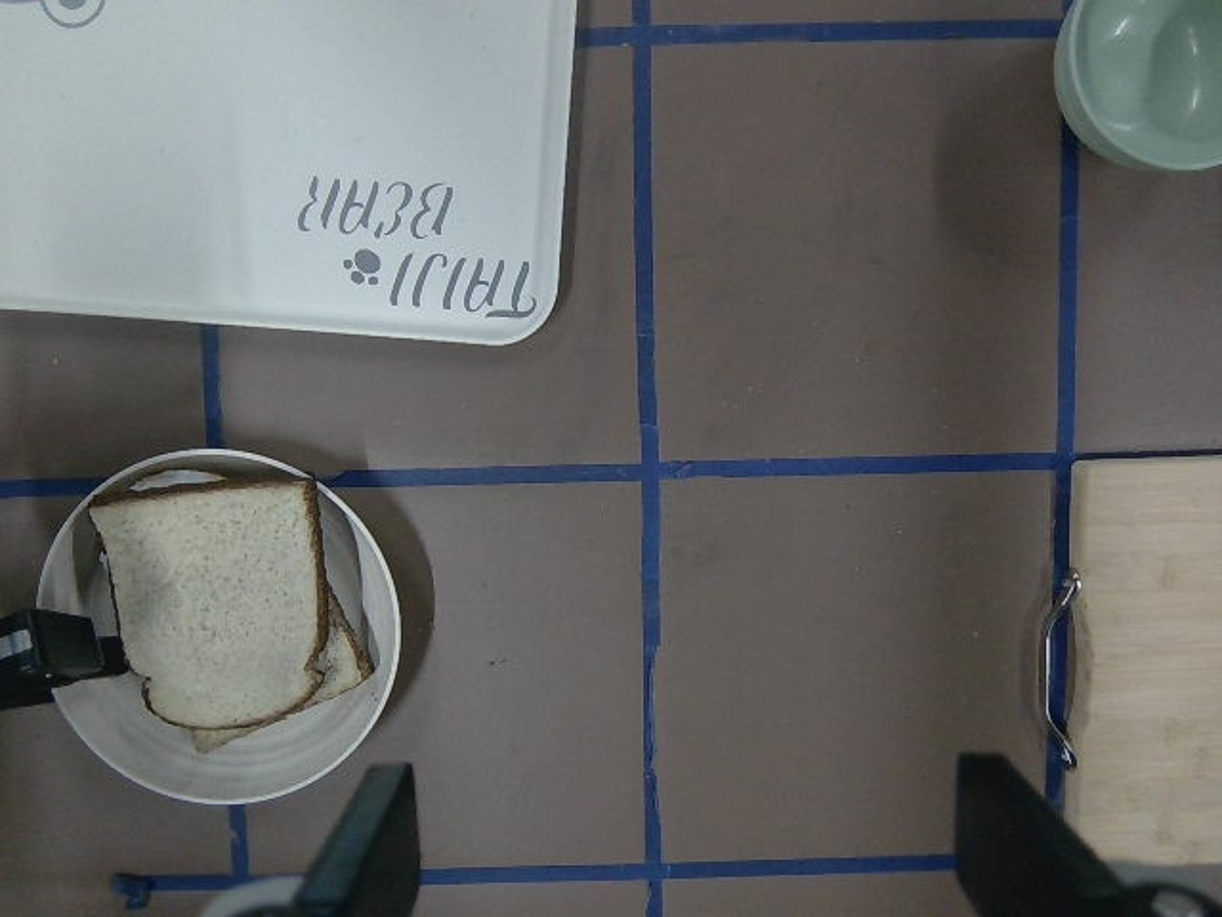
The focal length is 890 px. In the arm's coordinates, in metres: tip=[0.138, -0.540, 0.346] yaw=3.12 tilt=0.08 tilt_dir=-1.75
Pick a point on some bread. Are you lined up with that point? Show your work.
Bread: pixel (218, 574)
Going straight down, the gripper lands at: (631, 542)
Gap right in the picture ≈ -0.217 m
Gap up in the picture ≈ -0.005 m
Picture right, in the arm's axes = (cos(yaw), sin(yaw)) = (cos(3.12), sin(3.12)) = (-1.000, 0.022)
Picture up, in the arm's axes = (-sin(yaw), cos(yaw)) = (-0.022, -1.000)
Move = gap right * picture right + gap up * picture up = -0.217 * (-1.000, 0.022) + (-0.005) * (-0.022, -1.000) = (0.217, 0.000) m
Goal = tip + move = (0.138, -0.540) + (0.217, 0.000) = (0.355, -0.540) m
Length of the move = sqrt(0.217^2 + 0.000^2) = 0.217 m
Lined up (within 0.02 m)? 0.217 >= 0.02, so no
